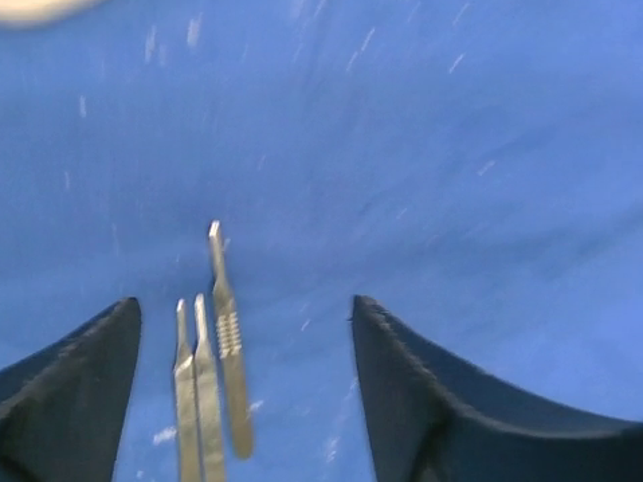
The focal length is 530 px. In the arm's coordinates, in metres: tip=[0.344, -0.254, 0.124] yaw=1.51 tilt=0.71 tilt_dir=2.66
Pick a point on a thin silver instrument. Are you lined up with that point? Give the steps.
Thin silver instrument: at (223, 297)
Spot straight below the gripper: (186, 233)
Error right in the image ≈ 0.015 m
Error up in the image ≈ -0.031 m
Image right, in the arm's axes = (cos(yaw), sin(yaw)) = (cos(1.51), sin(1.51)) = (0.061, 0.998)
Image up, in the arm's axes = (-sin(yaw), cos(yaw)) = (-0.998, 0.061)
Move = error right * image right + error up * image up = 0.015 * (0.061, 0.998) + (-0.031) * (-0.998, 0.061) = (0.032, 0.013) m
Goal = tip + move = (0.344, -0.254) + (0.032, 0.013) = (0.376, -0.241) m
Length of the move = sqrt(0.032^2 + 0.013^2) = 0.035 m
Lined up (within 0.02 m)? 0.035 >= 0.02, so no
